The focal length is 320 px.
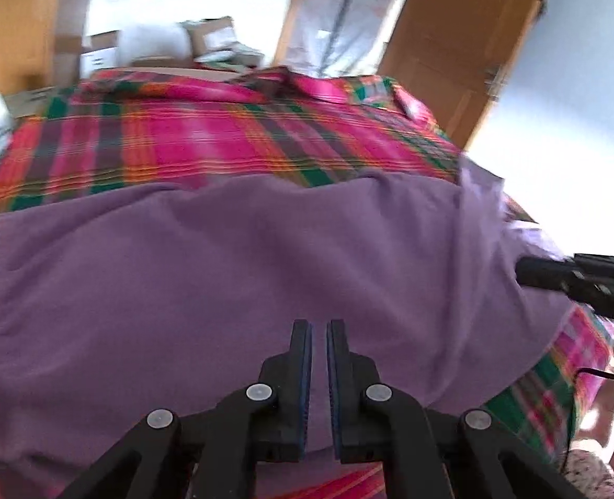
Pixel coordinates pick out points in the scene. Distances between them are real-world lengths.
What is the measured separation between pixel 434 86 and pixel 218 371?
5.825 ft

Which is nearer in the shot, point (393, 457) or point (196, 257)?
point (393, 457)

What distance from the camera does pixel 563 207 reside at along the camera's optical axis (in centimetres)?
116.2

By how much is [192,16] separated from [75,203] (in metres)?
1.452

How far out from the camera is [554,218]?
1.217 meters

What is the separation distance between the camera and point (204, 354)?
148 millimetres

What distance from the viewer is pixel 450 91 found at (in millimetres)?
1369

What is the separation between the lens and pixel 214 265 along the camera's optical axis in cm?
18.0

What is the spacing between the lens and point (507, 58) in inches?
39.86

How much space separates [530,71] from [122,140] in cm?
174.0

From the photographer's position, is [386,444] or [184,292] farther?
[184,292]

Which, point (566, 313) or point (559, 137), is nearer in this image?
point (566, 313)

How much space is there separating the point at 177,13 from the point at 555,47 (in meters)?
1.788

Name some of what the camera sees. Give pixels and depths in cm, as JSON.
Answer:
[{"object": "purple garment", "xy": [230, 275], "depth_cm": 18.0}, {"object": "open wooden door", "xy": [476, 24], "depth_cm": 112.2}]

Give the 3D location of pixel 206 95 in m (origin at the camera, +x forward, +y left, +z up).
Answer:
(0.420, 0.151, 0.226)

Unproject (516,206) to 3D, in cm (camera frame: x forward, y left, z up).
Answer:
(48.8, -37.8, 7.6)

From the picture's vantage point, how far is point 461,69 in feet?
4.186

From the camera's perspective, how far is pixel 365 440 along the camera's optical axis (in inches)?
2.57
